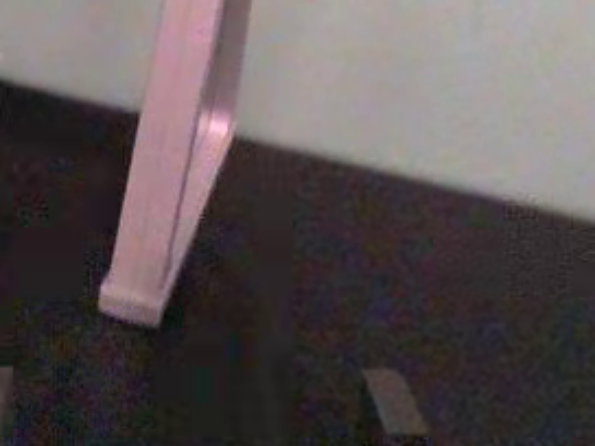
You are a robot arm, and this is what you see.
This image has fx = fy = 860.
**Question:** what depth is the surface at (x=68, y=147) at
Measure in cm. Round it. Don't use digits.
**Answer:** forty-four centimetres

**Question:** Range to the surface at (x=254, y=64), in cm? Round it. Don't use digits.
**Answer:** forty-seven centimetres

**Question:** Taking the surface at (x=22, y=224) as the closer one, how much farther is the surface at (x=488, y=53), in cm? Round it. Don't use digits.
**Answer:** eight centimetres

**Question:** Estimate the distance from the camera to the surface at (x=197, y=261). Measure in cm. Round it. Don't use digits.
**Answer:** thirty-eight centimetres

